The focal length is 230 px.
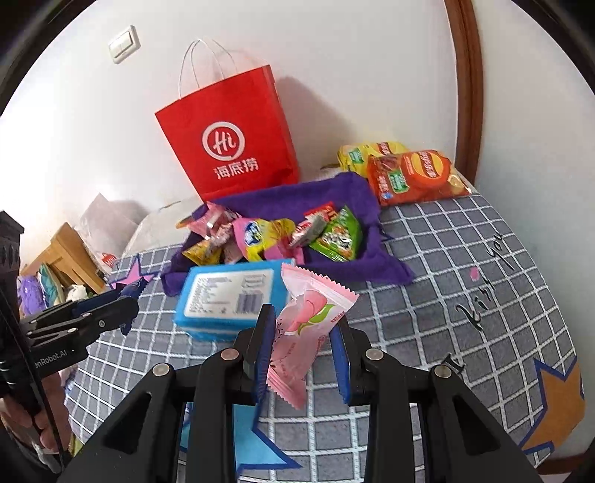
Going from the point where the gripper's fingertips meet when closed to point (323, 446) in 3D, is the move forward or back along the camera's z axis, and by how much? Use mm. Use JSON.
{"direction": "forward", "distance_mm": 38}

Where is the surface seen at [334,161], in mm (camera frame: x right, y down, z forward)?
(82, -233, 545)

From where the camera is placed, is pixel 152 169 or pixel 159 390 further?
pixel 152 169

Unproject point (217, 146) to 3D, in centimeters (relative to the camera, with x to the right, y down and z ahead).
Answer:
(-16.3, -20.5, 38.5)

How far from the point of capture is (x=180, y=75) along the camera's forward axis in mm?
351

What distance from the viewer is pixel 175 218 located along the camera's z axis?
0.536 meters

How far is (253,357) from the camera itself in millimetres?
74

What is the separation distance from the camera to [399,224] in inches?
13.65

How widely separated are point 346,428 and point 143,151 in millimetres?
730

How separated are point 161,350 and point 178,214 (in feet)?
1.268

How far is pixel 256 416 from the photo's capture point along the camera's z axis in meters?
0.201

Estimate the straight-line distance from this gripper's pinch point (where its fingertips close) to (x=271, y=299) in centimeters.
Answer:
11.6

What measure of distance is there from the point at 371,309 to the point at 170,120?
47.0 cm

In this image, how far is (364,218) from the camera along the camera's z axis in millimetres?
327

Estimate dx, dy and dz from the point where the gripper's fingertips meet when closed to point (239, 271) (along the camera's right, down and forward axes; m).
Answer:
(-0.079, -0.014, 0.146)

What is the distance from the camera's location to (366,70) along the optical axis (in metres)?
0.376

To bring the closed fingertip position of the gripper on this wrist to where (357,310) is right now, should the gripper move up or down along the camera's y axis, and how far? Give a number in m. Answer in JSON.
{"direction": "down", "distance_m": 0.034}

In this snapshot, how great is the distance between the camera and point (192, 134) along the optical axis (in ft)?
1.177

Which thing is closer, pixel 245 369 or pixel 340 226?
pixel 245 369

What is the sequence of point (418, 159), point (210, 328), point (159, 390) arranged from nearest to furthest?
point (159, 390), point (210, 328), point (418, 159)

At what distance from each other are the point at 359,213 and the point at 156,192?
1.940 ft

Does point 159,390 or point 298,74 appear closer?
point 159,390

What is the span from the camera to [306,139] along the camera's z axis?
0.504 meters

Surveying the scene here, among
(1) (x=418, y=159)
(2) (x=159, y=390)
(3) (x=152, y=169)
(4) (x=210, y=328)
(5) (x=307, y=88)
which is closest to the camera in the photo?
(2) (x=159, y=390)

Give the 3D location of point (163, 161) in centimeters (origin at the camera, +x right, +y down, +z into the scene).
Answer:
(-38.3, -25.2, 50.9)

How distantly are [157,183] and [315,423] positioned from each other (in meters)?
0.687

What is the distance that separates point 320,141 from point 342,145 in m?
0.054
